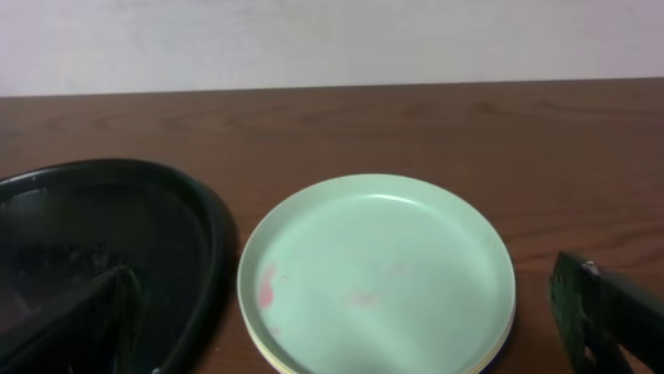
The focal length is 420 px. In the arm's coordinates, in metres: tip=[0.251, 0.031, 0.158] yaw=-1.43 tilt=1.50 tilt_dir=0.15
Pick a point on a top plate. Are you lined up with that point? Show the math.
Top plate: at (374, 269)
Where the gripper would land if lowered vertically: below the picture
Error right in the picture ~ 0.015 m
Error up in the picture ~ 0.155 m
Picture right, in the arm's axes = (cos(yaw), sin(yaw)) = (cos(-1.43), sin(-1.43)) = (0.140, -0.990)
Picture up, in the arm's axes = (-sin(yaw), cos(yaw)) = (0.990, 0.140)
Move = error right * picture right + error up * picture up = 0.015 * (0.140, -0.990) + 0.155 * (0.990, 0.140) = (0.156, 0.007) m
New position = tip + move = (0.251, 0.031) + (0.156, 0.007) = (0.407, 0.038) m
Distance to move = sqrt(0.156**2 + 0.007**2) = 0.156 m
Lined up (within 0.02 m)? 0.156 >= 0.02, so no
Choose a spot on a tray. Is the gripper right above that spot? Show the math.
Tray: at (68, 252)
Where the gripper would land if lowered vertically: below the picture
Error right in the picture ~ -0.246 m
Error up in the picture ~ 0.198 m
Picture right, in the arm's axes = (cos(yaw), sin(yaw)) = (cos(-1.43), sin(-1.43)) = (0.140, -0.990)
Picture up, in the arm's axes = (-sin(yaw), cos(yaw)) = (0.990, 0.140)
Move = error right * picture right + error up * picture up = -0.246 * (0.140, -0.990) + 0.198 * (0.990, 0.140) = (0.162, 0.271) m
New position = tip + move = (0.251, 0.031) + (0.162, 0.271) = (0.413, 0.302) m
Distance to move = sqrt(0.162**2 + 0.271**2) = 0.316 m
Lined up (within 0.02 m)? 0.316 >= 0.02, so no
